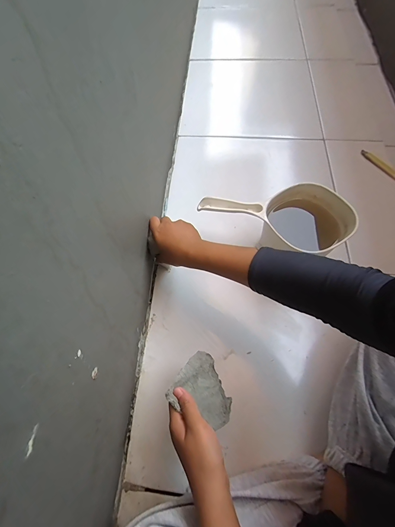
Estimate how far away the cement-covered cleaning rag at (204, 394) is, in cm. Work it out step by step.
Edge pixels: (173, 382), (229, 420)
Actual size ≈ 9.2 cm
Size in pixels = sqrt((229 - 173)^2 + (420 - 382)^2) = 68 px
Focal length ≈ 280 px
Distance = focal length * actual size / size in pixels = 280 * 9.2 / 68 = 37.9 cm
